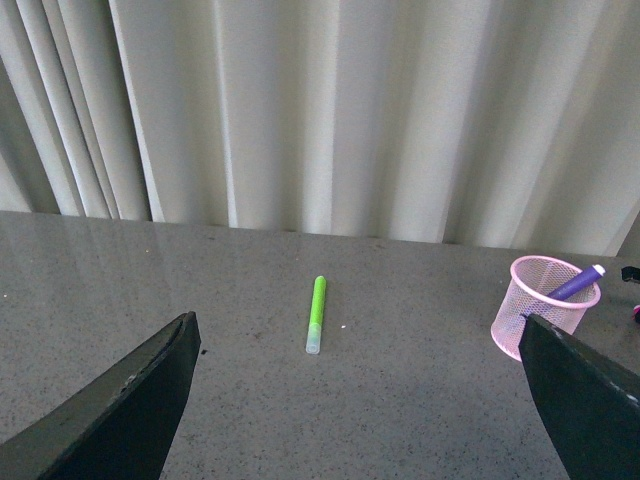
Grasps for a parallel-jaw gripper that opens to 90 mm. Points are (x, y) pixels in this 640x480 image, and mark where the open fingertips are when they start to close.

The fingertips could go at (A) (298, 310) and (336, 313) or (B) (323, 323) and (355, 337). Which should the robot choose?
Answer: A

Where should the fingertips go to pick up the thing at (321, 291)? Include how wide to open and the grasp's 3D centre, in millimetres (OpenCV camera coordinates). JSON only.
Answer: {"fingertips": [[303, 311], [331, 313]], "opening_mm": 37, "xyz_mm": [-3, 85, 510]}

